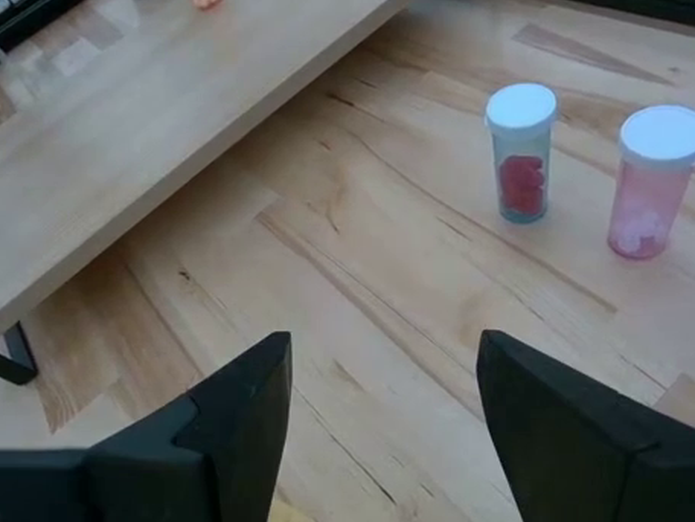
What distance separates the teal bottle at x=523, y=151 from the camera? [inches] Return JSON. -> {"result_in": 8.0}
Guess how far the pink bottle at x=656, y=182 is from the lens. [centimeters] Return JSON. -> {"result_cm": 17.6}
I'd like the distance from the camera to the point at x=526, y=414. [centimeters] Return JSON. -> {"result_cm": 8.3}
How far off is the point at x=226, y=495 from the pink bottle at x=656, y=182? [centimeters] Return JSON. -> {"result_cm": 17.8}
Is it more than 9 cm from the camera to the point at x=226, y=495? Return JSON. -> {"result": false}
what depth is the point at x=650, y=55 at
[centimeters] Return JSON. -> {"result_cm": 28.0}
